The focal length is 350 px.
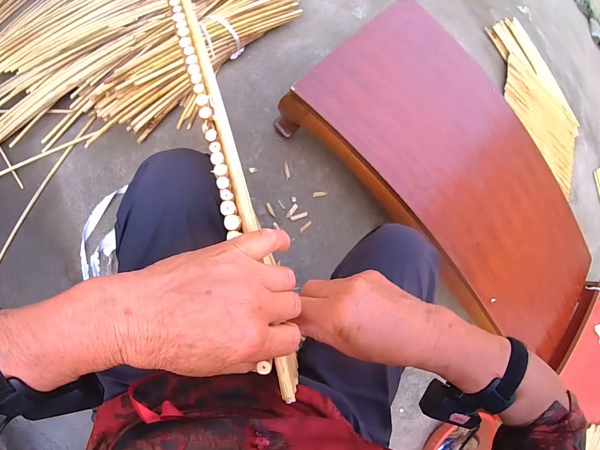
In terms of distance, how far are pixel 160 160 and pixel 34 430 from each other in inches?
30.27

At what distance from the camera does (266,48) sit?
0.78 m

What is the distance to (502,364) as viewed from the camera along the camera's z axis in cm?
24.5

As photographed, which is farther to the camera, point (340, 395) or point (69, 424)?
point (69, 424)

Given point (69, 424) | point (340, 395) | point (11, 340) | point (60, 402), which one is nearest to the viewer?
point (11, 340)

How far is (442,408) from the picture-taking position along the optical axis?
0.27 meters

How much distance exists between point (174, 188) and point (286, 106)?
39.1cm

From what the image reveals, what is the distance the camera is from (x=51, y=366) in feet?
0.49

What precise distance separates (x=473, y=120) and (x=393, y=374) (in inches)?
22.22

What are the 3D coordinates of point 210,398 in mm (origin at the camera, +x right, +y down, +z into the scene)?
(-78, 159, 286)

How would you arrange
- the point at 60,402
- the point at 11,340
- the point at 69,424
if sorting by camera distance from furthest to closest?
the point at 69,424
the point at 60,402
the point at 11,340

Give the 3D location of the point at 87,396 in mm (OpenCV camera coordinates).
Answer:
(-145, 119, 190)

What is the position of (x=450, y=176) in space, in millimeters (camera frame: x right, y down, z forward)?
(304, -100, 652)

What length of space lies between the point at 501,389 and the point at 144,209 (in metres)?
0.36

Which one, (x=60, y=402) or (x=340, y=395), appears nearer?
(x=60, y=402)

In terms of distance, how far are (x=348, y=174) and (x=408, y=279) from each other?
1.358ft

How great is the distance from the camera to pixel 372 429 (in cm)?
38.3

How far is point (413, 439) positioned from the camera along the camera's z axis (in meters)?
0.78

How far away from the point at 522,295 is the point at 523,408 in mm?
549

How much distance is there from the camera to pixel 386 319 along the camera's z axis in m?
0.25

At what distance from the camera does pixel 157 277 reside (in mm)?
189

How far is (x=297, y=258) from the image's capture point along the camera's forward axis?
0.75 meters
